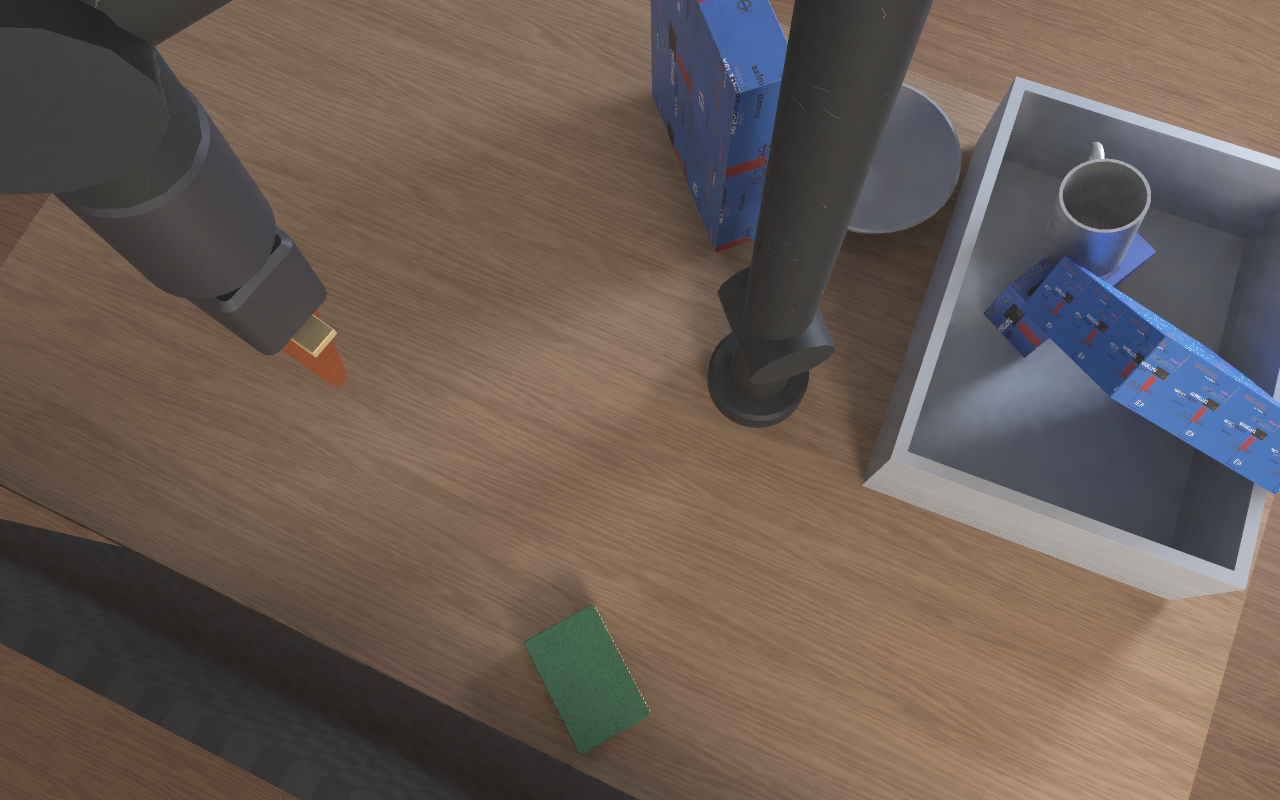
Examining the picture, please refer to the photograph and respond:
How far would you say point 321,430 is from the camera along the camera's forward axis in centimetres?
95.1

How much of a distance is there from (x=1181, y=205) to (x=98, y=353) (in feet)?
3.674

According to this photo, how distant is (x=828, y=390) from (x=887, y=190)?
9.08 inches

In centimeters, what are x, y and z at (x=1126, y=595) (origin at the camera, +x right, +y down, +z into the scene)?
(45.5, 18.3, 89.1)

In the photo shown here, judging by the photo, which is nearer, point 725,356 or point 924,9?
point 924,9

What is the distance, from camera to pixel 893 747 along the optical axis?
2.817 feet

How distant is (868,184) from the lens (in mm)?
1008

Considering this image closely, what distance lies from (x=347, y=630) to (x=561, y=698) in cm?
21.7

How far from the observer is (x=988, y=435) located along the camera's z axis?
933 mm

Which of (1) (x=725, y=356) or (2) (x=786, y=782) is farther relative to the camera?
(1) (x=725, y=356)

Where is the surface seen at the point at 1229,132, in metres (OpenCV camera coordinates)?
(1.229, -0.558, 1.986)

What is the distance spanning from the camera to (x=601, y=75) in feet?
3.465

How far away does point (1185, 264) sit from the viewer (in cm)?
97.7

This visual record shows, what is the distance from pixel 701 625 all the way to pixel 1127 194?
54.7 centimetres

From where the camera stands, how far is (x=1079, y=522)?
2.596 feet

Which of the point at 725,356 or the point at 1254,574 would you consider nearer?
the point at 725,356

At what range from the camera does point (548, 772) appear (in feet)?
3.988

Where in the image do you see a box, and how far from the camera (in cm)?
(719, 103), 77.8 cm
